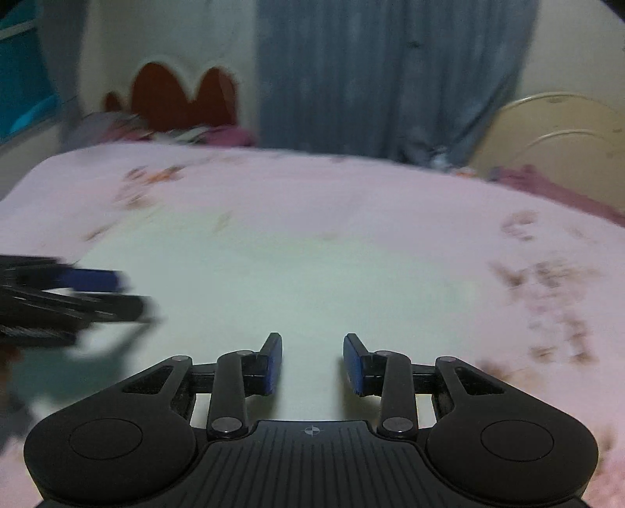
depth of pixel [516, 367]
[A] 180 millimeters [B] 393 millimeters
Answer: A
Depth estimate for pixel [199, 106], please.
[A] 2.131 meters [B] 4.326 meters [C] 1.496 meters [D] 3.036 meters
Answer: C
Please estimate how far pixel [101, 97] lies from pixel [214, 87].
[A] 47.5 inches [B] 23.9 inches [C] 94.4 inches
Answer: A
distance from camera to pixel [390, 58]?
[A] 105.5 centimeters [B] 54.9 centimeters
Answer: A
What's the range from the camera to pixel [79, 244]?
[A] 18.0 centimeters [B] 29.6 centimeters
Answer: B
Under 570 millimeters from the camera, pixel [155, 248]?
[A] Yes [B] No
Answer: A
